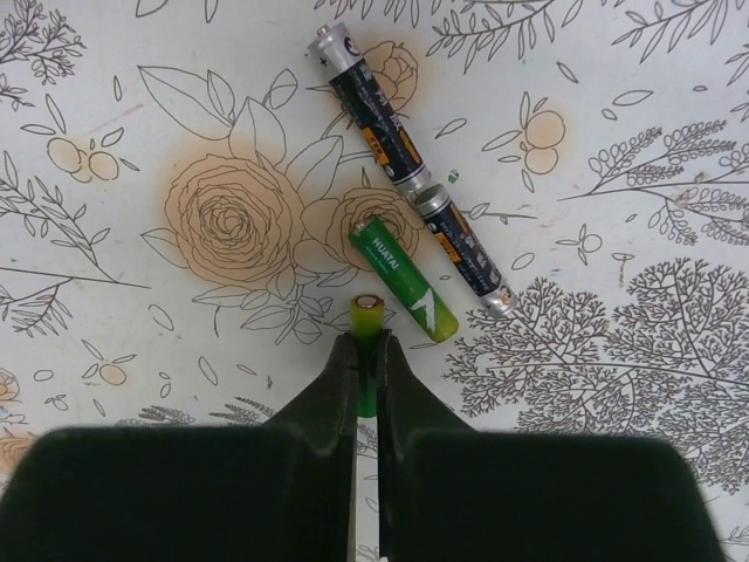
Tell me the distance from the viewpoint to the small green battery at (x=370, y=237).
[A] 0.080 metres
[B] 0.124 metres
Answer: [B]
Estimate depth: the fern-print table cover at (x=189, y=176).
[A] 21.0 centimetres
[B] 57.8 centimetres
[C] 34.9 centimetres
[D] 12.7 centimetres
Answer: [D]
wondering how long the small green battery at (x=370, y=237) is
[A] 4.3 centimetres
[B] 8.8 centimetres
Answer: [A]
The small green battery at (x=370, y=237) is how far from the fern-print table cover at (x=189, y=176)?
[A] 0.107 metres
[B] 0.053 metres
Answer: [B]
